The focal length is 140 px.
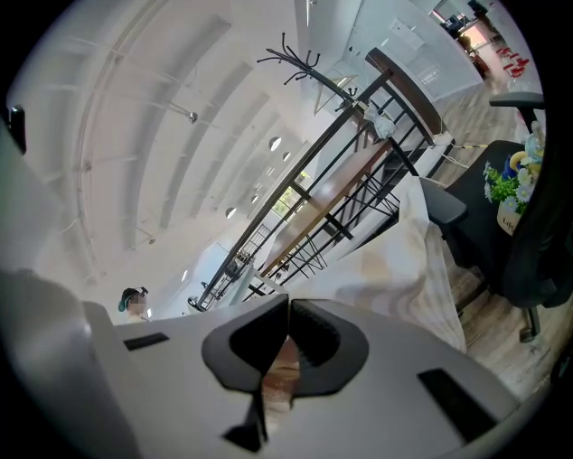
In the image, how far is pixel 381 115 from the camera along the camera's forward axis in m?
0.58

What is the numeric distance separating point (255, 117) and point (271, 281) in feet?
12.84

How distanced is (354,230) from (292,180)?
895 mm

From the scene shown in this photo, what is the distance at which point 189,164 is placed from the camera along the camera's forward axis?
260.6cm

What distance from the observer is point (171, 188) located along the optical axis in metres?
2.60

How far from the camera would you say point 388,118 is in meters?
0.57

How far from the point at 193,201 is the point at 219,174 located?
107.4 centimetres

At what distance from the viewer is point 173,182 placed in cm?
253.4

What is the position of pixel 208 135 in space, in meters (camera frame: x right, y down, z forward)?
(-1.731, -2.085, 2.418)

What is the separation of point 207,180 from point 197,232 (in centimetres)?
176.2

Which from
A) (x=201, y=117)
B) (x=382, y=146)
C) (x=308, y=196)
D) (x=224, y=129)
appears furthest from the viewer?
(x=224, y=129)

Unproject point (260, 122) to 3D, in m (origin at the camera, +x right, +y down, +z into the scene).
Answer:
(-0.727, -3.003, 3.213)

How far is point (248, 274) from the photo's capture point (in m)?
1.22

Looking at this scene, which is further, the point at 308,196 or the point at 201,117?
the point at 201,117

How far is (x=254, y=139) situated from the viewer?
3.58 metres

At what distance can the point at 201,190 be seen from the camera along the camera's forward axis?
3.50m

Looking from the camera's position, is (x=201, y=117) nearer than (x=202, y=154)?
Yes

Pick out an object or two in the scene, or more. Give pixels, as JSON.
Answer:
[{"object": "cloth", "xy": [412, 260]}]
